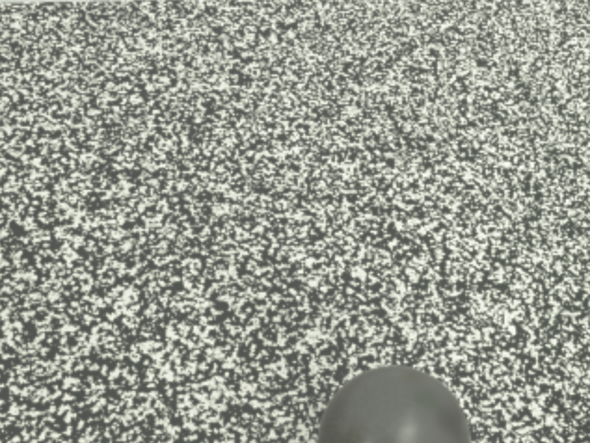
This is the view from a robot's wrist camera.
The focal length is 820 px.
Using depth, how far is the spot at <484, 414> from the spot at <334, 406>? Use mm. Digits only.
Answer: 66
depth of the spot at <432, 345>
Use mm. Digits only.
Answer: 275
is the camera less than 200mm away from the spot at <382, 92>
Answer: No
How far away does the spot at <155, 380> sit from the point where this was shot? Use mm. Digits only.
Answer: 254
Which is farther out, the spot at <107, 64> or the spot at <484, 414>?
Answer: spot at <107, 64>
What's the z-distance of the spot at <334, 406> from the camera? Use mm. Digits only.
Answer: 219
